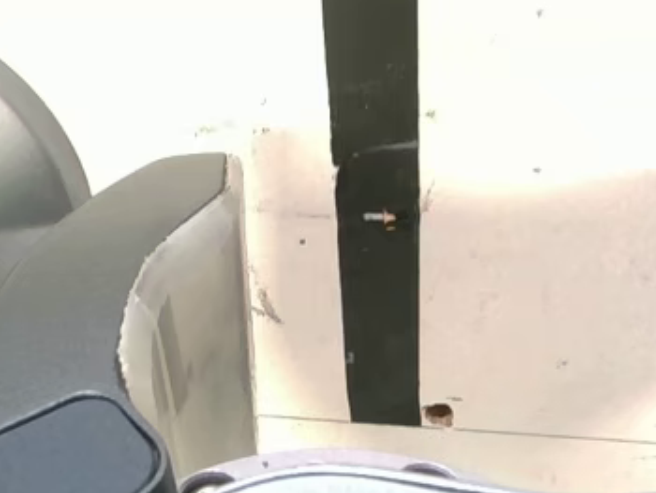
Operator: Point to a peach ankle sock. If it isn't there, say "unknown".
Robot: unknown
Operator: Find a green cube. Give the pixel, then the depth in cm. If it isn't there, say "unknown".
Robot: unknown
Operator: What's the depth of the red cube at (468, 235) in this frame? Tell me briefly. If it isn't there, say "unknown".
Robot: unknown
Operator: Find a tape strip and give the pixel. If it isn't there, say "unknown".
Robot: (372, 137)
